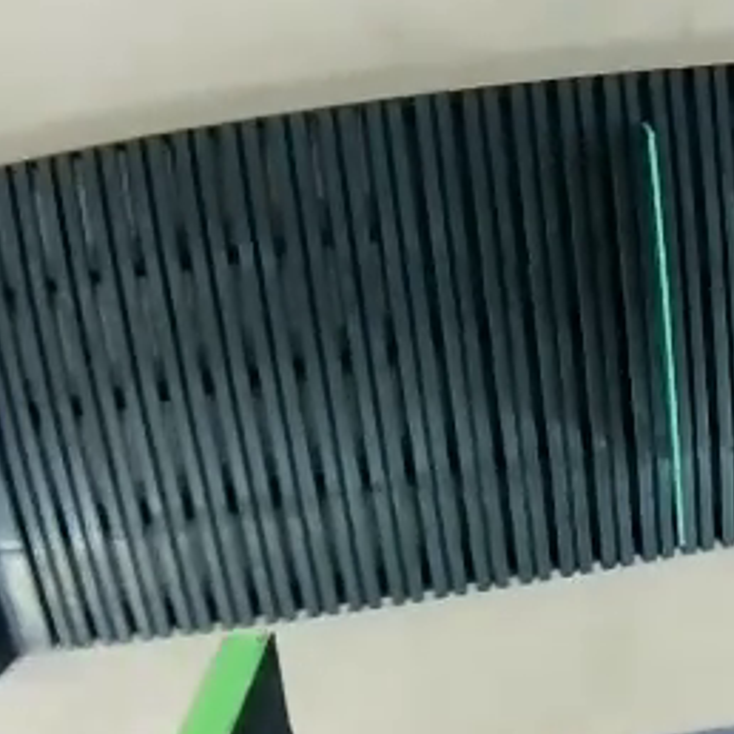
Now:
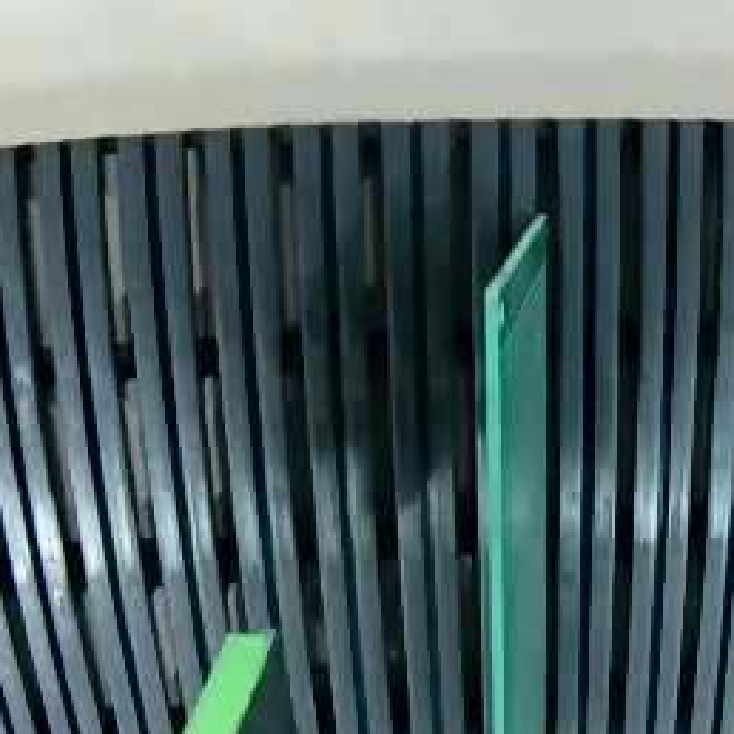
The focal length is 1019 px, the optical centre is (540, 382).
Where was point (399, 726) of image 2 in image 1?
[583, 456]
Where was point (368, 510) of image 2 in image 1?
[561, 310]
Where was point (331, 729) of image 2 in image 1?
[542, 463]
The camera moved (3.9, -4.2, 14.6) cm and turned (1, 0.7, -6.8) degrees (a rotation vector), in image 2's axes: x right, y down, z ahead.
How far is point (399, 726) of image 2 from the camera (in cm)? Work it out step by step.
Match in image 1: (583, 456)
Lens distortion: too large to triangulate
Depth ≈ 21.6 cm
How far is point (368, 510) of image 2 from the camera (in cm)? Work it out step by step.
Match in image 1: (561, 310)
Lens distortion: small
With the camera's turn undone = (561, 310) rotated by (-1, -0.7, 6.8) degrees = (556, 330)
Shift in x = 556 - 368 = 188 px
Pixels from centre = 556 - 540 = 16 px
Depth = (focal length · move right - pixels from centre · move ahead) / shift = (1019 · 3.9 - 16 · 14.6) / 188 = (3974.1 - 233.6) / 188 = 3740.5 / 188 = 19.9 cm
